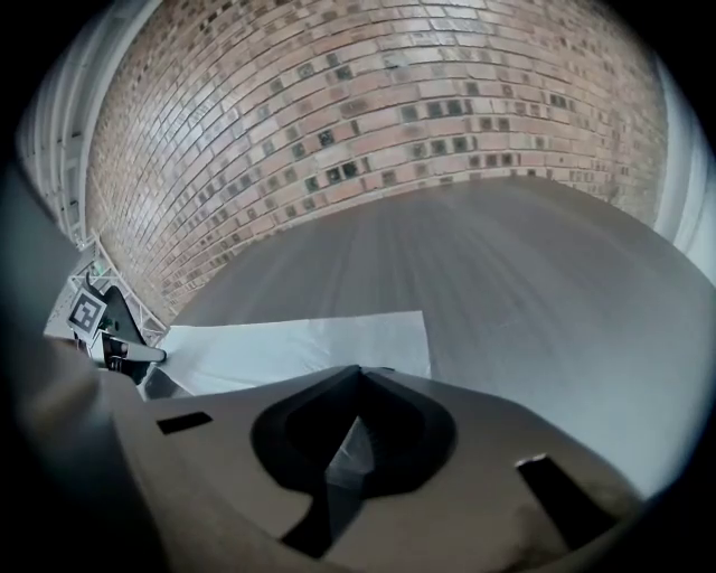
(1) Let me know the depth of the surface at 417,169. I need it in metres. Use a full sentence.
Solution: The surface at 417,169 lies at roughly 0.455 m from the camera.
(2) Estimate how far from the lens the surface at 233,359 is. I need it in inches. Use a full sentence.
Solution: The surface at 233,359 appears at a camera distance of 6.0 in.
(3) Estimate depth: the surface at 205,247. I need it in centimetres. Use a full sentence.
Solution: Along the camera's viewing axis, the surface at 205,247 is 69.5 cm out.
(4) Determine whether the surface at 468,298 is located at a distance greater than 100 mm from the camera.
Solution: Yes
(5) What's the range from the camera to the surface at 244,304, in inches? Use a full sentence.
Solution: In this image, the depth of the surface at 244,304 is roughly 9.6 in.
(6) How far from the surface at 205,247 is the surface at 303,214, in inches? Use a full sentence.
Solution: The direct distance between the surface at 303,214 and the surface at 205,247 works out to 24.4 in.
